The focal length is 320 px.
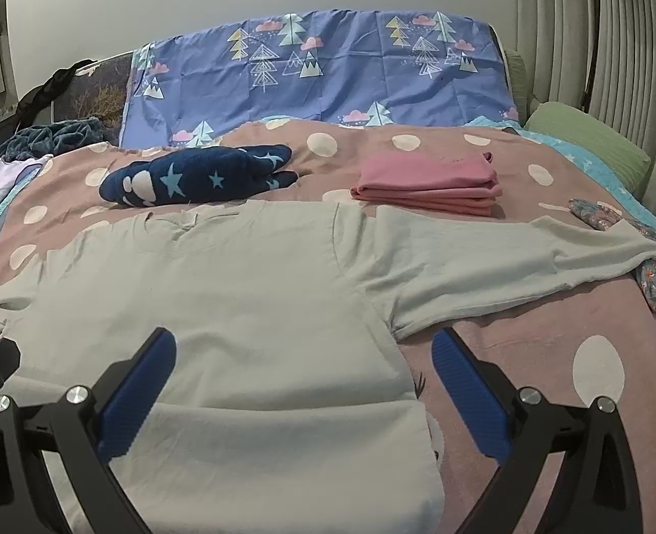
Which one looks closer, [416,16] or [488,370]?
[488,370]

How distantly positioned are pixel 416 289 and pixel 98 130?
1240 millimetres

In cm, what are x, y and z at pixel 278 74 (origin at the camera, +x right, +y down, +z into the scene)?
(-15.9, -64.5, 90.3)

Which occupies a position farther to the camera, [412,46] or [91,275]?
[412,46]

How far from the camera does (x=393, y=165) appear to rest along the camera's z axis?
42.4cm

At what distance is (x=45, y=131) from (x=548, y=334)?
1.46 m

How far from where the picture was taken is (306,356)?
0.23 meters

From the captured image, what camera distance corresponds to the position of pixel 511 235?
0.32 metres

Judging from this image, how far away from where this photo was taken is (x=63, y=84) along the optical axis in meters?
0.79

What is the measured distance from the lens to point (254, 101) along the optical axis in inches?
36.30

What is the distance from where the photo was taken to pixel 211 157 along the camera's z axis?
42.6 cm

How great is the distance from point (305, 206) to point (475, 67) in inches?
39.79

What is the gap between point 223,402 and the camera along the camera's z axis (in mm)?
196

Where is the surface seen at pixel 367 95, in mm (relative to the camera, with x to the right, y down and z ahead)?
(141, -570, 936)

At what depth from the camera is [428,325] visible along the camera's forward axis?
0.786 ft

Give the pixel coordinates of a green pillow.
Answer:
(588, 140)

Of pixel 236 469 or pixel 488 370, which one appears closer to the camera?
pixel 488 370

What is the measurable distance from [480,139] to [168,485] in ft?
2.77
